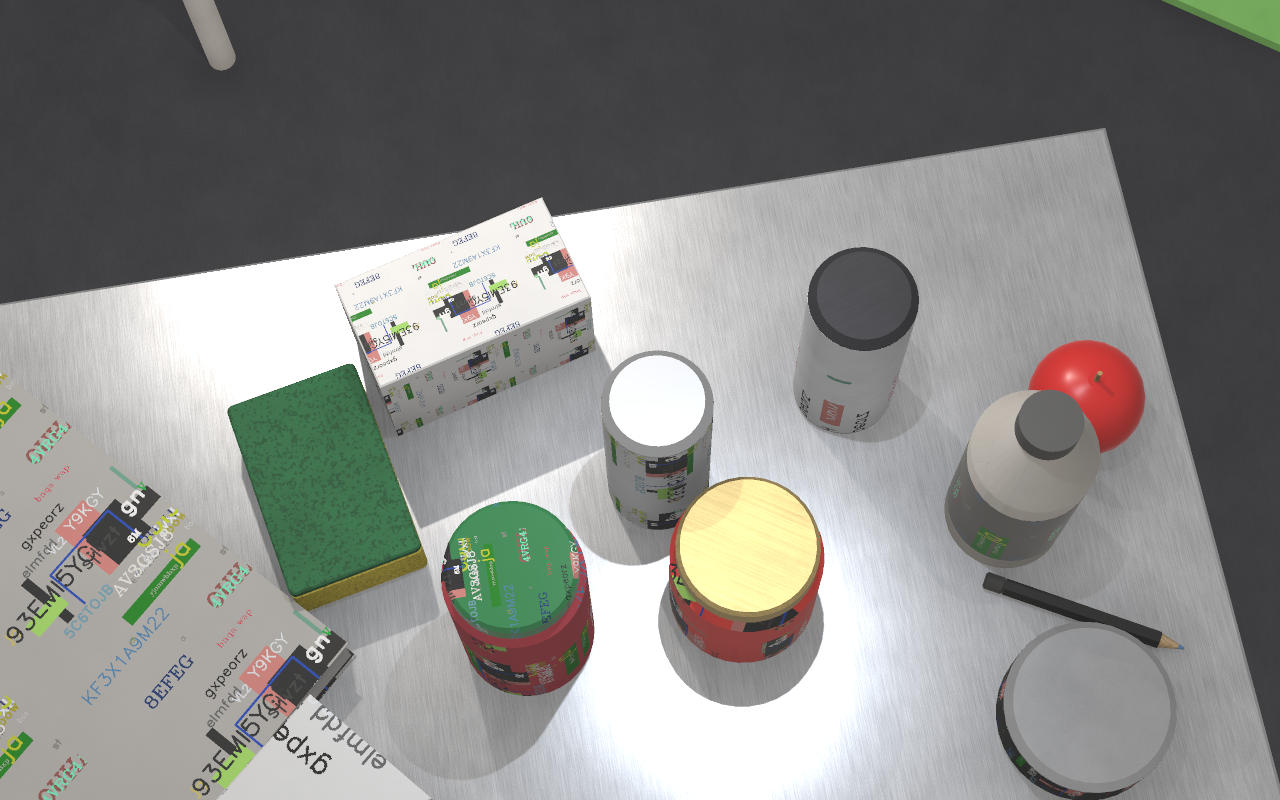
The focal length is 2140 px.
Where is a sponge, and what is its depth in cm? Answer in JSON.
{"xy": [326, 487], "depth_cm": 108.7}
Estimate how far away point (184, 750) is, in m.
1.054
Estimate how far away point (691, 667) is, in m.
1.094
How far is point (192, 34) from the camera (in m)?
2.200
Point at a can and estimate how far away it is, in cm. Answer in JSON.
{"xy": [854, 338], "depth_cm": 100.8}
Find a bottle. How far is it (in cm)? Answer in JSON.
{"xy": [1021, 477], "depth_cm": 100.0}
